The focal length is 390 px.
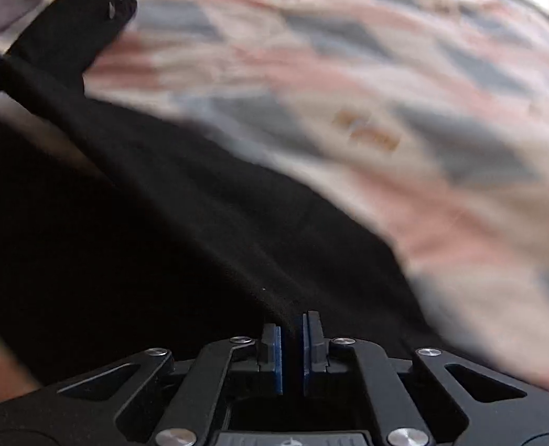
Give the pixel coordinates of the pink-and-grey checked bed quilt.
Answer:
[479,131]

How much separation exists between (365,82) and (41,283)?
442 mm

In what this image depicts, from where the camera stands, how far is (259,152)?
39.5 cm

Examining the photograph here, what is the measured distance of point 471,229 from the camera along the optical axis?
385 millimetres

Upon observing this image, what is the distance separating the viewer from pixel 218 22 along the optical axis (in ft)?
1.77

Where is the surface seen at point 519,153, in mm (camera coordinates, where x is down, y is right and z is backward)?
(-95, 318, -436)

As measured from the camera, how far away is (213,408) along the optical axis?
6.7cm

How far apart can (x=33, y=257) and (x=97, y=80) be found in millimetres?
257

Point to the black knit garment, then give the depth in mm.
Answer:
(96, 215), 310 mm

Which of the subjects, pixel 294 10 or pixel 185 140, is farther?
pixel 294 10

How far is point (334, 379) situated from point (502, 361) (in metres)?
0.28

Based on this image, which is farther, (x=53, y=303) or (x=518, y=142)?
(x=518, y=142)

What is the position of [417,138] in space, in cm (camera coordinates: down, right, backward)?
(-10.3, 16.9, -44.0)

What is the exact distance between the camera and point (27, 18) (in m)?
0.50

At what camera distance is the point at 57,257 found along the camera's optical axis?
0.29 metres

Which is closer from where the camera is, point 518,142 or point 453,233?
point 453,233

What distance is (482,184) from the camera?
415 millimetres

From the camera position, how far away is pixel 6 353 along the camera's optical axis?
0.24 m

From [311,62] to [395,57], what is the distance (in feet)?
0.49
